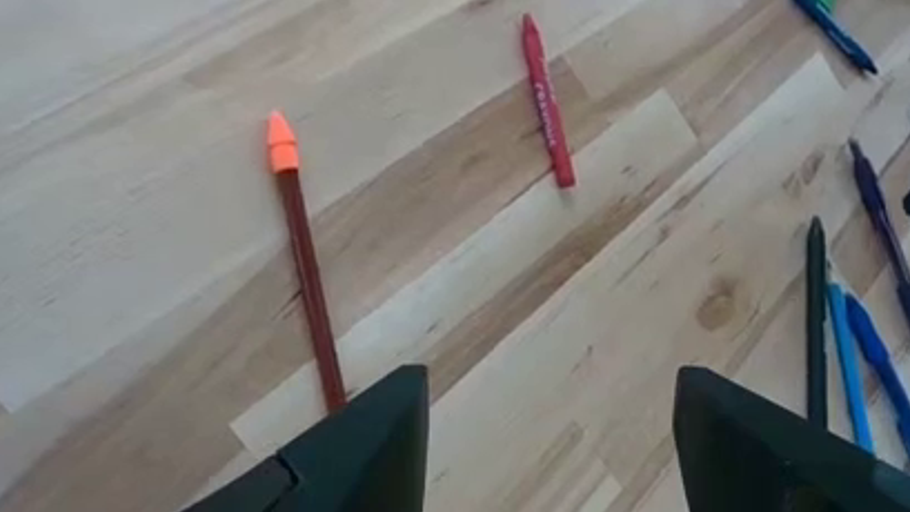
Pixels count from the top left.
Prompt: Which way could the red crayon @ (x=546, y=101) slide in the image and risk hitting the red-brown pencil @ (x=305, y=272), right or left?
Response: Left.

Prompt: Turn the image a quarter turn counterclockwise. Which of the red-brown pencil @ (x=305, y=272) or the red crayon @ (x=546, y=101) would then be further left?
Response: The red crayon.

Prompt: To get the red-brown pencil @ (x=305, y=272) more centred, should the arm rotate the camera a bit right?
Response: No.

